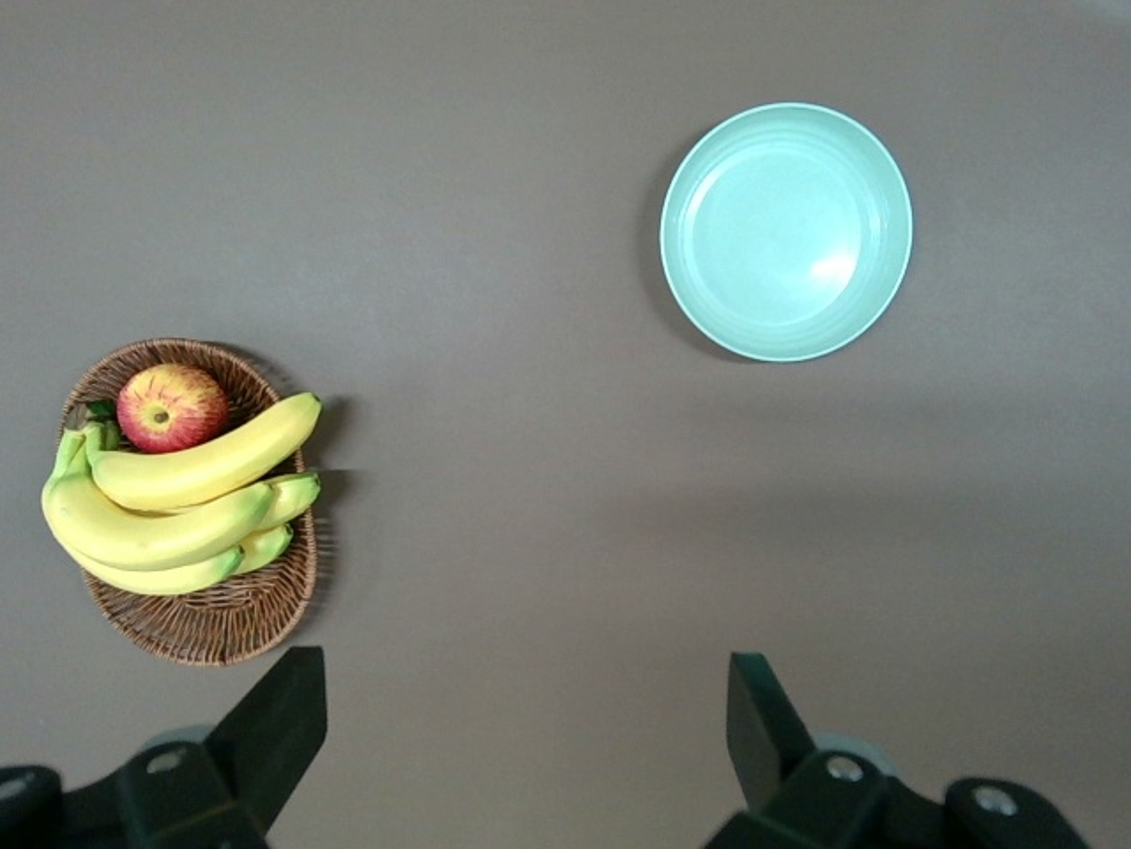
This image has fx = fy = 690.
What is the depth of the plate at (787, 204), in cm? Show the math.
Physical size ≈ 19.7 cm
Edge pixels: (786, 103), (786, 359)
Size in pixels = 359 - 103 = 256 px
Depth = focal length × physical size / size in pixels = 690 × 19.7 / 256 = 53.1 cm
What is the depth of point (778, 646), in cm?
60.5
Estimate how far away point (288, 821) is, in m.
0.64
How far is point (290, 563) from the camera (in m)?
0.58
